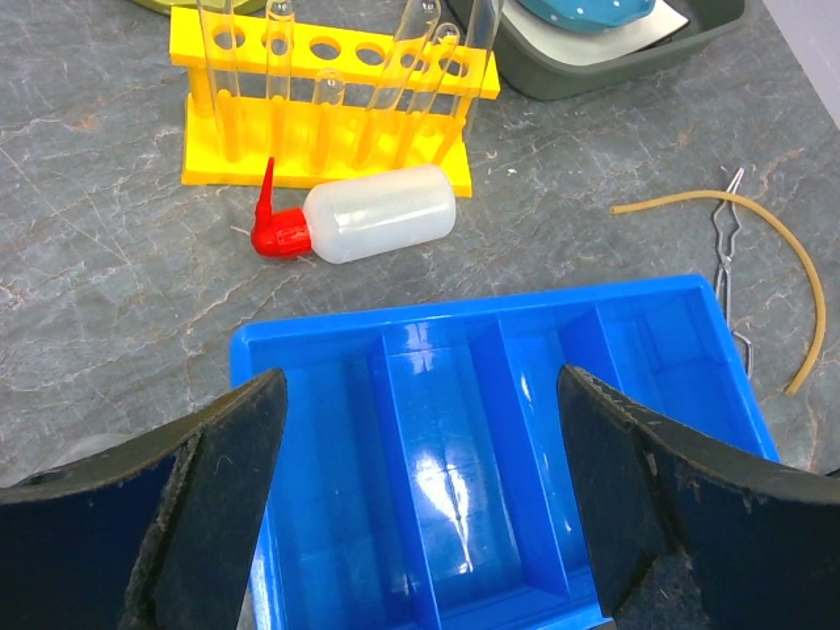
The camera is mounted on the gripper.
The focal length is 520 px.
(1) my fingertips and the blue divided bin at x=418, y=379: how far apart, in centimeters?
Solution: 23.8 centimeters away.
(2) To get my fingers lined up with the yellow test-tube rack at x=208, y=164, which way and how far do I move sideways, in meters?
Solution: It comes to 0.163 meters left.
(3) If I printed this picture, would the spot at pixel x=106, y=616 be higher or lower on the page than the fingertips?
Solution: The spot at pixel x=106, y=616 is lower in the picture.
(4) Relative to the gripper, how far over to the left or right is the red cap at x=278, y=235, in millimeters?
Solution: Looks like 100 millimeters left.
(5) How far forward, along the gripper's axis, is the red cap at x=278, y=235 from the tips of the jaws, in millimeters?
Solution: 188 millimeters from the fingertips.
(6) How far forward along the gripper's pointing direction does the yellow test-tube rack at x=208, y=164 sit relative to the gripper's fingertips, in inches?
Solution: Around 10.0 inches forward.
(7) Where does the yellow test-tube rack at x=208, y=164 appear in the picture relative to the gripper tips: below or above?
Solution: In the picture, the yellow test-tube rack at x=208, y=164 is above the gripper tips.
